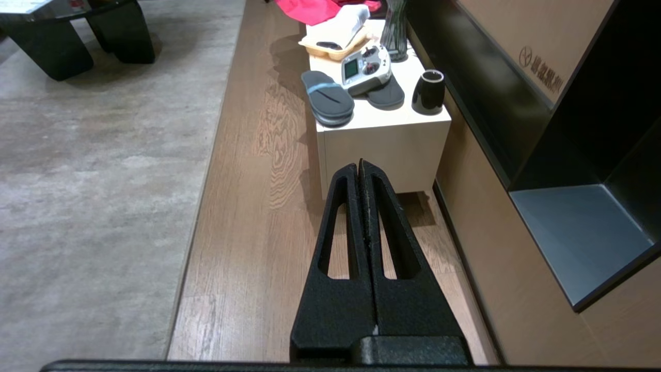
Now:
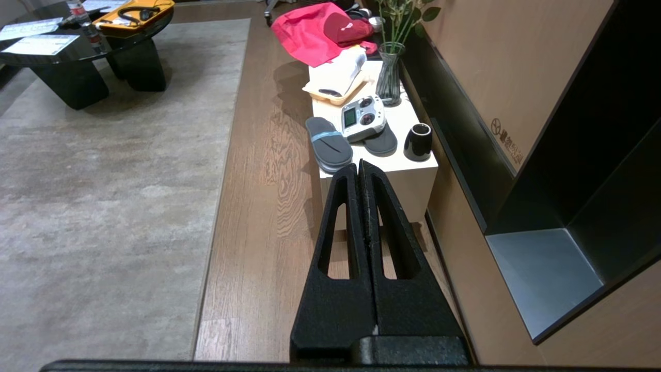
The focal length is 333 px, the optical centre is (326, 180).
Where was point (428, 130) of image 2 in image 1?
[441, 77]
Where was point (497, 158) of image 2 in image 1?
[524, 98]
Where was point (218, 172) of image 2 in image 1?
[207, 143]
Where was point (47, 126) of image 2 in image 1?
[25, 97]
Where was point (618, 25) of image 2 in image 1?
out of view
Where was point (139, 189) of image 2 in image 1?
[121, 159]
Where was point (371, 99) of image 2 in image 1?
[375, 49]
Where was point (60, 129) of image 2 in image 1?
[39, 100]
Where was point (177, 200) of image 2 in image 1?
[162, 171]
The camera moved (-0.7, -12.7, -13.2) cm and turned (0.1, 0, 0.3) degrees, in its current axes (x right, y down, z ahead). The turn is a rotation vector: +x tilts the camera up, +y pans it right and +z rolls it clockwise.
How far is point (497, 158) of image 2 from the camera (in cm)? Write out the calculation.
In image 1: (524, 98)
Lens distortion: small
Without the rotation = (524, 98) rotated by (-0.1, 0, -0.3) degrees = (523, 98)
Parallax in y = 98 - 158 = -60 px
Pixels from centre = 98 - 180 = -82 px
Depth = (focal length * move down - pixels from centre * move ahead) / parallax = (333 * (-12.7) - (-82) * (-13.2)) / (-60) = (-4229.1 - 1082.4) / (-60) = -5311.5 / (-60) = 88.5 cm
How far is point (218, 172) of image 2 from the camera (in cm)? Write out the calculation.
In image 1: (207, 143)
Lens distortion: small
Without the rotation = (207, 143) rotated by (-0.1, 0, -0.3) degrees = (207, 144)
Parallax in y = 144 - 172 = -28 px
Pixels from centre = 144 - 180 = -36 px
Depth = (focal length * move down - pixels from centre * move ahead) / parallax = (333 * (-12.7) - (-36) * (-13.2)) / (-28) = (-4229.1 - 475.2) / (-28) = -4704.3 / (-28) = 168.0 cm
